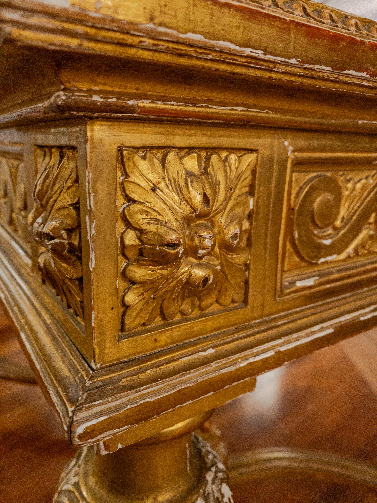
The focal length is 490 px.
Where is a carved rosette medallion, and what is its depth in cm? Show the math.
Pixel: (183, 231)
Endpoints: (167, 320), (198, 151)
Size in the image = √((198 − 167)² + (320 − 151)²) = 172 px
Actual size ≈ 7.5 cm
Distance = focal length × actual size / size in the image = 490 × 7.5 / 172 = 21.4 cm
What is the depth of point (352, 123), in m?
0.253
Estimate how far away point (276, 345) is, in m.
0.250
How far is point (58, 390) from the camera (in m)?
0.202
